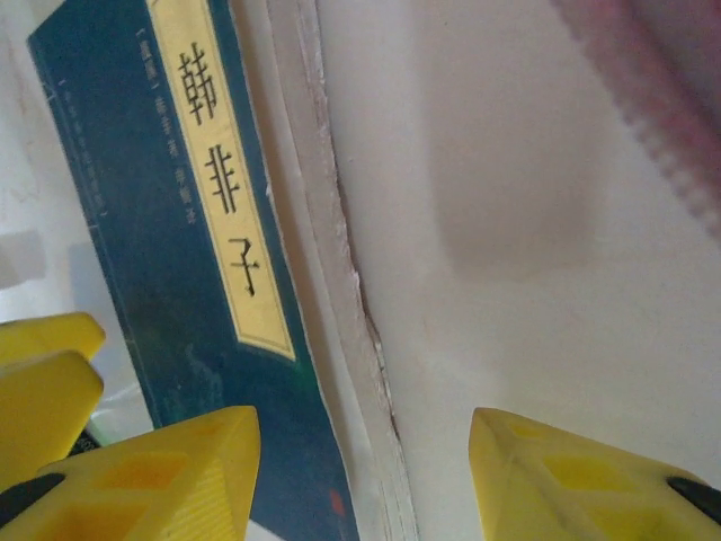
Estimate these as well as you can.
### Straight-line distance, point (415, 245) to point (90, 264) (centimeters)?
17 cm.

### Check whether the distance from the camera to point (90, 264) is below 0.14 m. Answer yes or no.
No.

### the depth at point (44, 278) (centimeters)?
25 cm.

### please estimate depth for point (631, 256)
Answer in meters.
0.08 m.

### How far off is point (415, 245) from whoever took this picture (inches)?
4 in.

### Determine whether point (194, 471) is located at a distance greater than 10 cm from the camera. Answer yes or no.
No.

